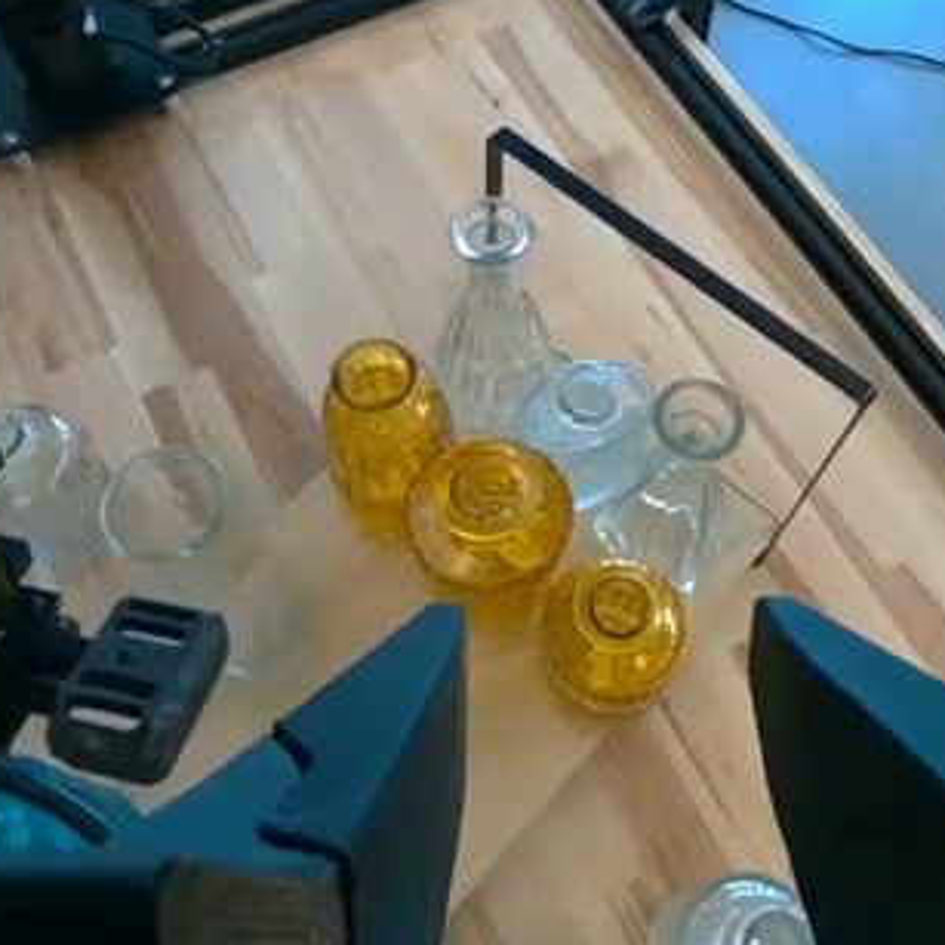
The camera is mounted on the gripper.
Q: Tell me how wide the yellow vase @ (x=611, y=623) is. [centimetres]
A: 5.7 centimetres
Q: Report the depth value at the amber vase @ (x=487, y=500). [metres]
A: 0.416 metres
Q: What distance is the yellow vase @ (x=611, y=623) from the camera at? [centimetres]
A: 39.4 centimetres
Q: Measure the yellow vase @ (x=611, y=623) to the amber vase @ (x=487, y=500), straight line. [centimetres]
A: 7.2 centimetres
